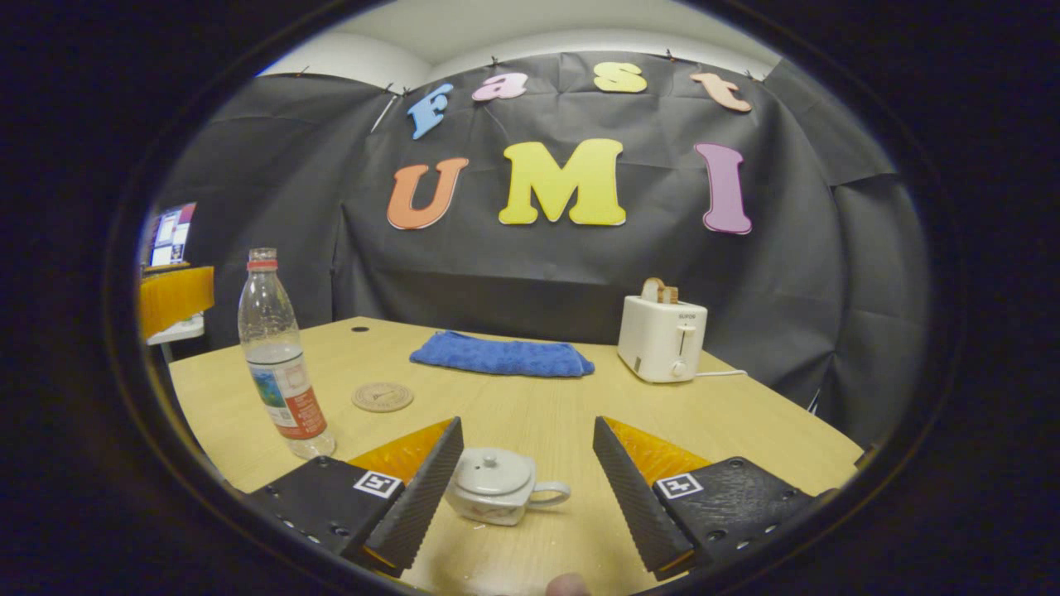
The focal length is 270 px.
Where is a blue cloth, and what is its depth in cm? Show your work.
Position in the image: (502, 355)
Endpoints: (421, 347), (594, 366)
Span in the image = √((594 - 421)² + (366 - 347)²) = 174 px
Actual span ≈ 35.7 cm
Distance = focal length × actual span / span in the image = 270 × 35.7 / 174 = 55.4 cm
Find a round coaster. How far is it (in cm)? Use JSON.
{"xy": [382, 396], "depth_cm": 33.4}
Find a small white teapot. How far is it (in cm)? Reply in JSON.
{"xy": [497, 488], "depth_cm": 12.9}
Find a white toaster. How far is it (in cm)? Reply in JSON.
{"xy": [662, 338], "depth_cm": 45.2}
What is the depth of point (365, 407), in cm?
29.6
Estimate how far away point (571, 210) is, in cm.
71.7
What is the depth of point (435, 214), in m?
0.892
